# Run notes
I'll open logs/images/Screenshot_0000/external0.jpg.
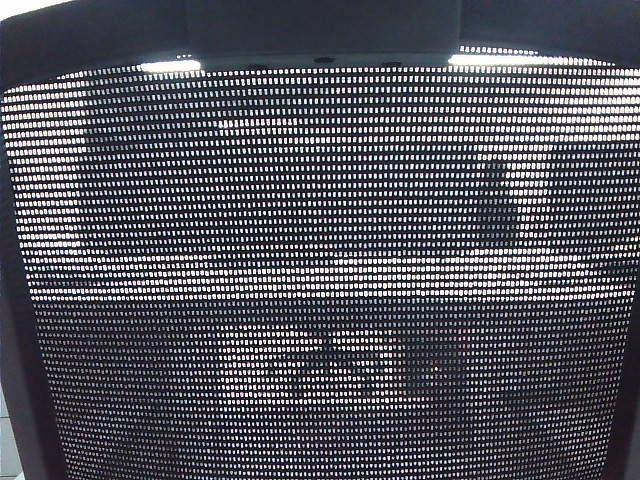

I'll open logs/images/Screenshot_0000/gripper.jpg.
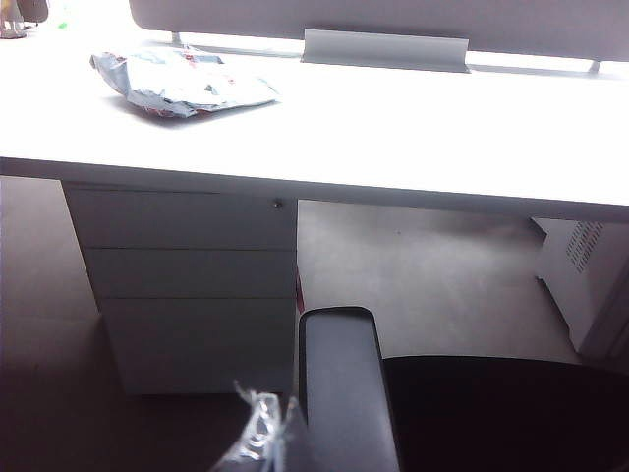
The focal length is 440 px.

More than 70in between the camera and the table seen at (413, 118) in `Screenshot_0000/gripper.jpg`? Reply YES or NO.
NO
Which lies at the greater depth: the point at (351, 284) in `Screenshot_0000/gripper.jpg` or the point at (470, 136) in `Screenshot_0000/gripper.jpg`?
point at (351, 284) in `Screenshot_0000/gripper.jpg`
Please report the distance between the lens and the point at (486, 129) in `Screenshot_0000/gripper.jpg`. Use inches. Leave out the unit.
28.8
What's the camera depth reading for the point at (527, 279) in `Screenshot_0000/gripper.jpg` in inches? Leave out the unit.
71.7
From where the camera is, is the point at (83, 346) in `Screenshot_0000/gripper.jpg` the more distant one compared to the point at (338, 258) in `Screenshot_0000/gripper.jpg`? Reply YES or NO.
NO
